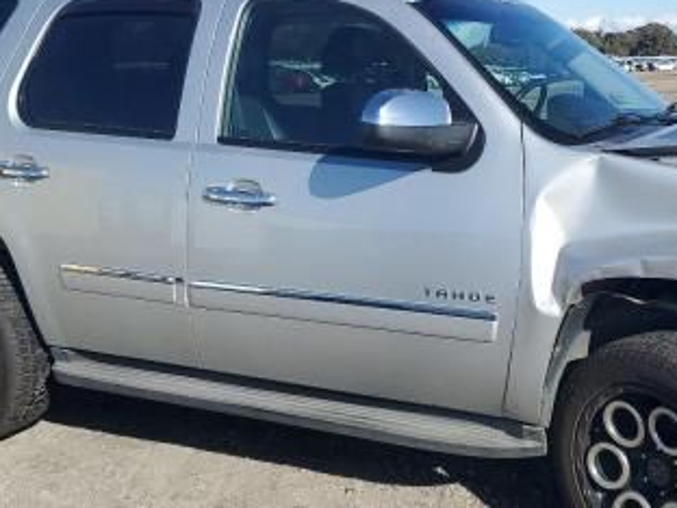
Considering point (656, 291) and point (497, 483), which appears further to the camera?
point (497, 483)

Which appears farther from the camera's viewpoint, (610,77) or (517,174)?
(610,77)

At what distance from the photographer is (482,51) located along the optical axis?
165 inches

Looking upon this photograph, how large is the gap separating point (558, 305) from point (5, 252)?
272 centimetres

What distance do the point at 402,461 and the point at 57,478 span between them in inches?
59.4

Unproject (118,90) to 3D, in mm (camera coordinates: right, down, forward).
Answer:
(-921, -686, 4710)

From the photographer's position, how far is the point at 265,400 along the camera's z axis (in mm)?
4393

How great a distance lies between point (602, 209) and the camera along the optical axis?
3652 mm

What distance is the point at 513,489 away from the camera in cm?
457

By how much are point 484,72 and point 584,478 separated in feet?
4.94

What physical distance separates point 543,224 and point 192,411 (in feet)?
8.36

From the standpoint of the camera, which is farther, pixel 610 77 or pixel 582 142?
pixel 610 77

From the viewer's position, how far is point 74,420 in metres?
5.55

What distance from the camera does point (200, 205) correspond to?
171 inches

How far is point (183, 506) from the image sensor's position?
4.49 metres

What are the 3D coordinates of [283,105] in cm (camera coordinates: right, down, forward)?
(-21, -58, 432)

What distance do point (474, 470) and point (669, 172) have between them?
1829mm

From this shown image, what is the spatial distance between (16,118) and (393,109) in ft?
6.71

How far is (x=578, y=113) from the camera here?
4.22 metres

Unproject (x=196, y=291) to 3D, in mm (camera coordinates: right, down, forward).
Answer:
(-564, 153, 4419)

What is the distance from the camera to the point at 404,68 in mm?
4131
